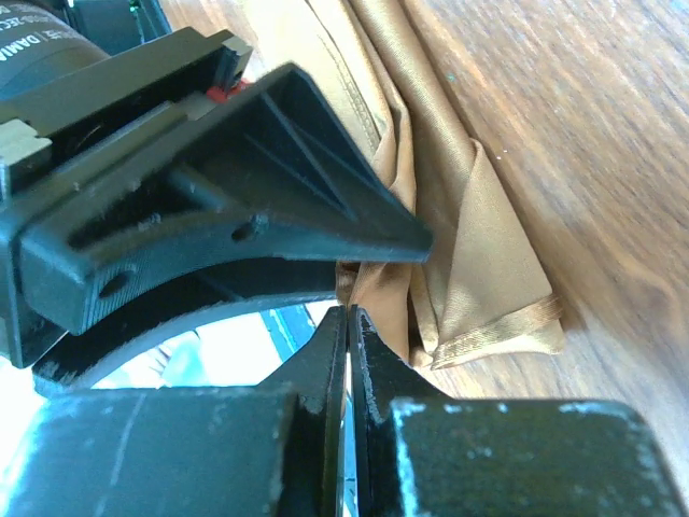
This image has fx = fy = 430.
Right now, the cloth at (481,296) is 5.1 cm from the gripper tips.
